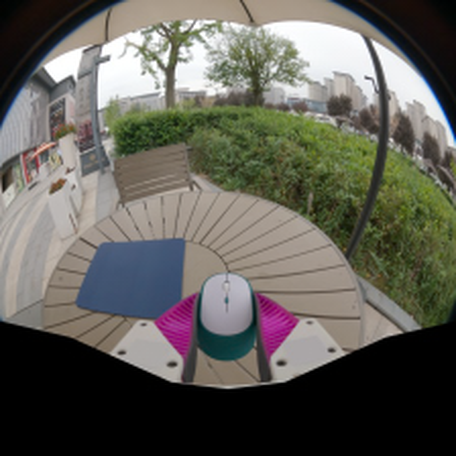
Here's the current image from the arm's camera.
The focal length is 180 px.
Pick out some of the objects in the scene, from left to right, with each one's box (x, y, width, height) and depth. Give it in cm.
blue mouse pad: [75, 238, 110, 80], 32.8 cm
green tree: [104, 96, 18, 34], 318.4 cm
brown wooden chair: [114, 142, 86, 64], 97.3 cm

